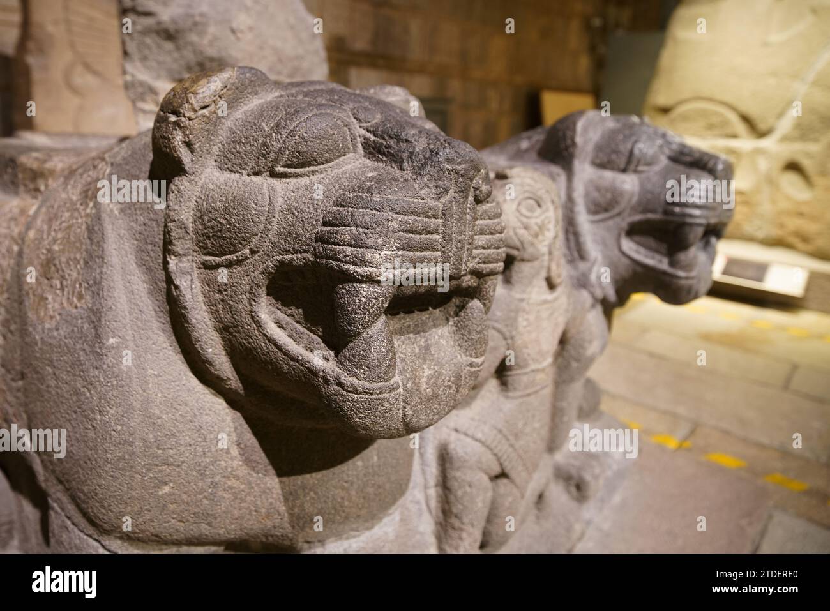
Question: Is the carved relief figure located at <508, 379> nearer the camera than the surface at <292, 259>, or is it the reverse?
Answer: surface at <292, 259>

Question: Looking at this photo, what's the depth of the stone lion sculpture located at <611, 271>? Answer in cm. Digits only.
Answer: 139

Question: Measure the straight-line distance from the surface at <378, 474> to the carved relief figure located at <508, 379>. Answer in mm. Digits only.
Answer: 275

